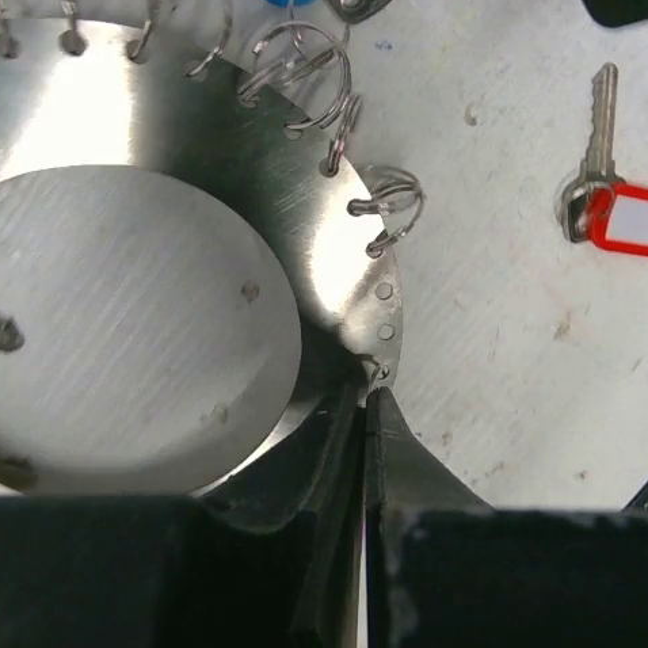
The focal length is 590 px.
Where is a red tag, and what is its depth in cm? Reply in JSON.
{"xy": [644, 220], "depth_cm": 19.5}
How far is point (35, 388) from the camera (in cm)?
14.6
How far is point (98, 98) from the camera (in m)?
0.125
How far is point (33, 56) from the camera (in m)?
0.119
